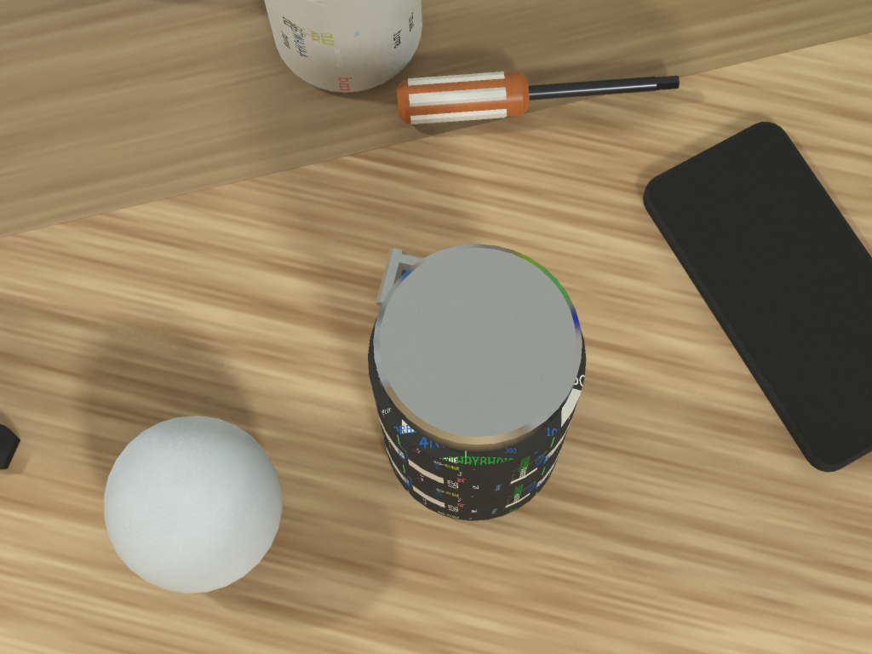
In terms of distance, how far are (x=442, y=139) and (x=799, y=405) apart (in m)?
0.189

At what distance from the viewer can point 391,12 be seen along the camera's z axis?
1.838ft

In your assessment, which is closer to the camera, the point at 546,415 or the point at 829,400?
the point at 546,415

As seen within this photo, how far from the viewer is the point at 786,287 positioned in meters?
0.578

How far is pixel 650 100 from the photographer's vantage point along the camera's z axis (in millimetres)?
613

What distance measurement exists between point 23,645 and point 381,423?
18.2 centimetres

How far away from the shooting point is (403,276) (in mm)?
443

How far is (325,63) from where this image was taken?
58.5cm

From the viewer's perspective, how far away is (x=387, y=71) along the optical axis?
1.981ft

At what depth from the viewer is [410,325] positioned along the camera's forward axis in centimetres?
43.7

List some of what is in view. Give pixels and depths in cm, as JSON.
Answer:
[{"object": "jar", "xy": [475, 379], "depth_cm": 43.2}, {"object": "ball", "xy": [192, 504], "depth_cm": 49.8}]

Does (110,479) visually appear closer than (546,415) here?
No

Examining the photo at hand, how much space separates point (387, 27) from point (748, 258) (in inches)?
6.96

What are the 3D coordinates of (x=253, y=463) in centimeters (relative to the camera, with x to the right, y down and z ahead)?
(-6.7, 5.0, 51.5)

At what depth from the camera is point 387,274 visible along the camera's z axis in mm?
584

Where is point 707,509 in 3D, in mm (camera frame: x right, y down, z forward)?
(109, 73, 561)

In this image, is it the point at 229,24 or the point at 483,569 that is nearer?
the point at 483,569

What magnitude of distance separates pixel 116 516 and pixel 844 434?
0.938 ft
